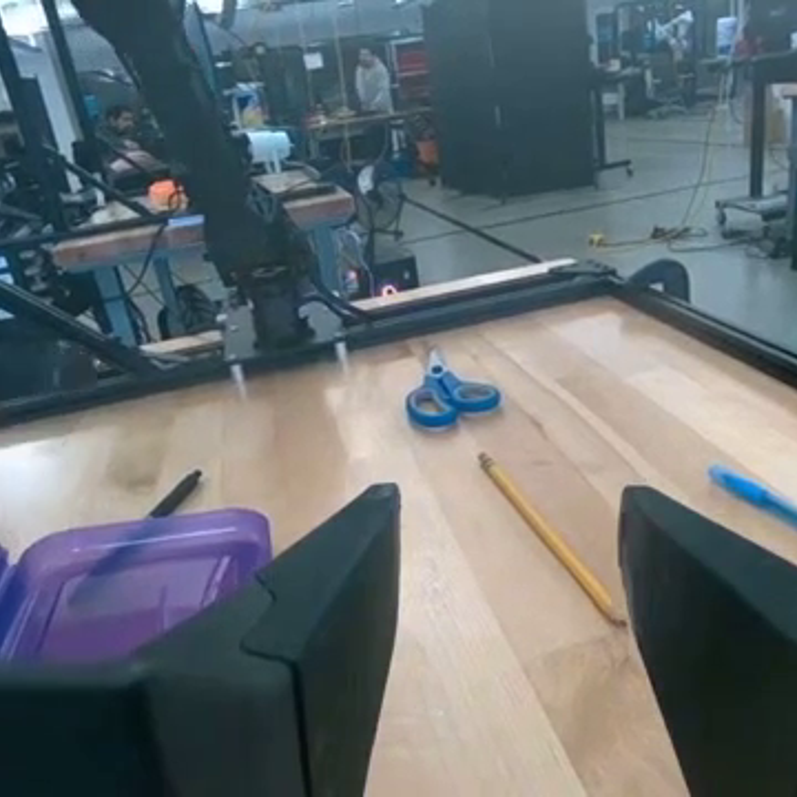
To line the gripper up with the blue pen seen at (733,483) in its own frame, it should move 154 mm right and 137 mm down.
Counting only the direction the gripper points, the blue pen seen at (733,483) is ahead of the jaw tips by 277 mm.
